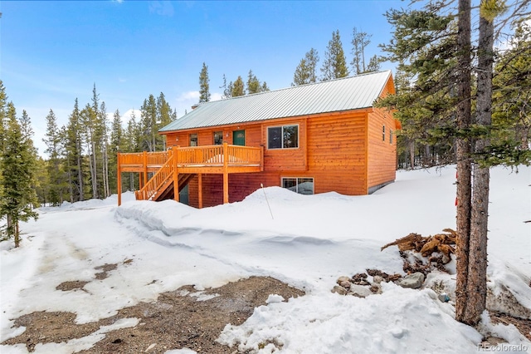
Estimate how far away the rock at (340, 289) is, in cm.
460.5
